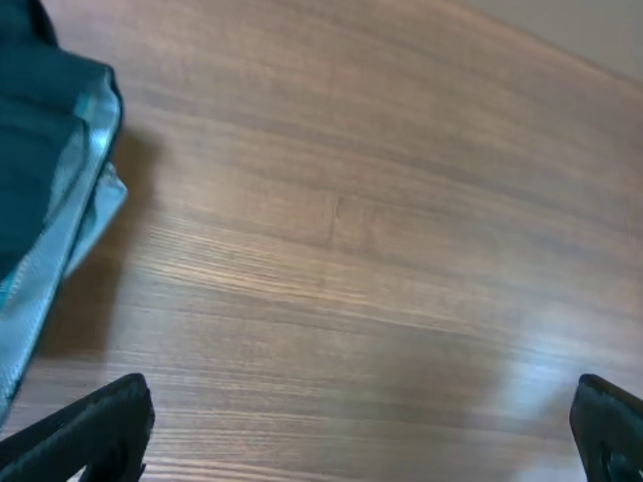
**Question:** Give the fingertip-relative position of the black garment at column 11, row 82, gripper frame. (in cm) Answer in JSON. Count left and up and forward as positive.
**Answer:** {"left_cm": 20.4, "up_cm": 4.6, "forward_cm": 19.2}

